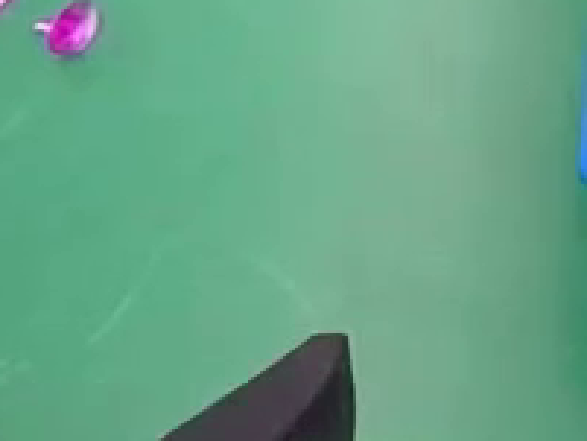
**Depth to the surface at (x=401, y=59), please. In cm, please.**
31.3

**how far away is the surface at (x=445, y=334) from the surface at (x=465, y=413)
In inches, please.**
0.9

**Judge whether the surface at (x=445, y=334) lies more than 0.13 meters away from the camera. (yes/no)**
Yes.

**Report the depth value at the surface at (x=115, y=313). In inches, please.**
10.8

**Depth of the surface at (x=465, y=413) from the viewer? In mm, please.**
238

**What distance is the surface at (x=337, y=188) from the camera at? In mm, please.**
286

